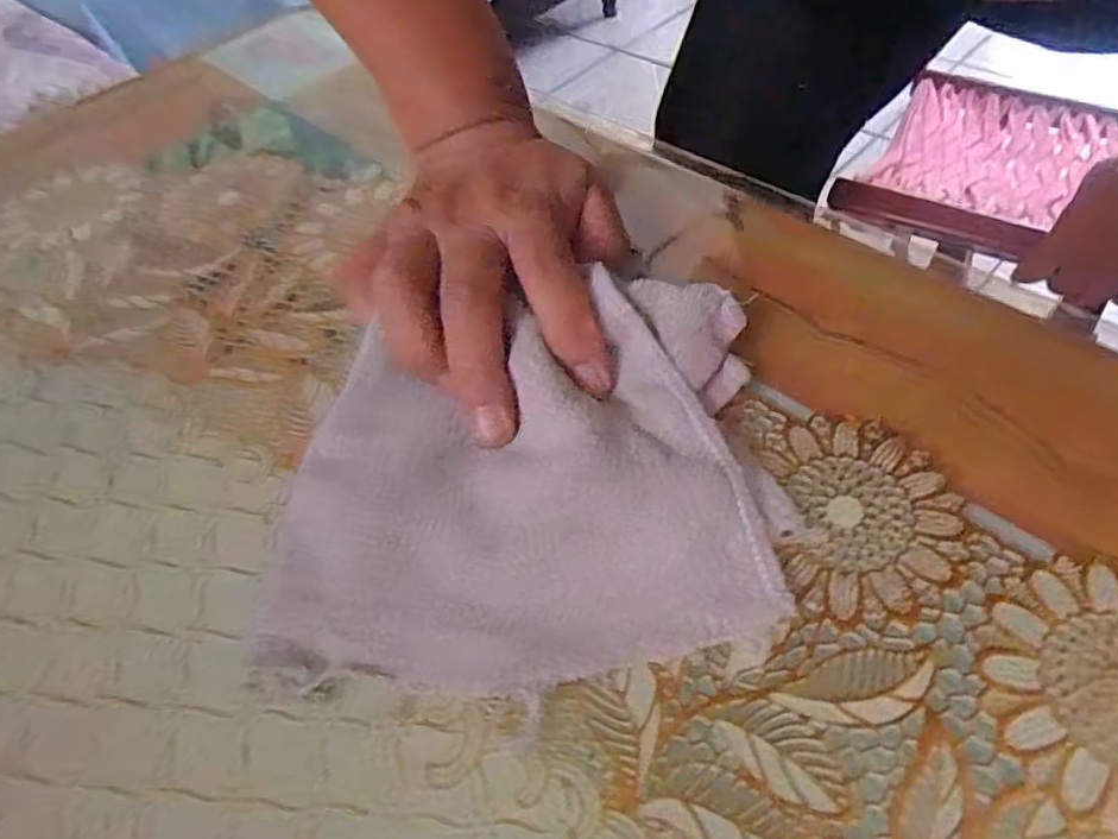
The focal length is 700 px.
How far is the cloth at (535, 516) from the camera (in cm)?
23.0
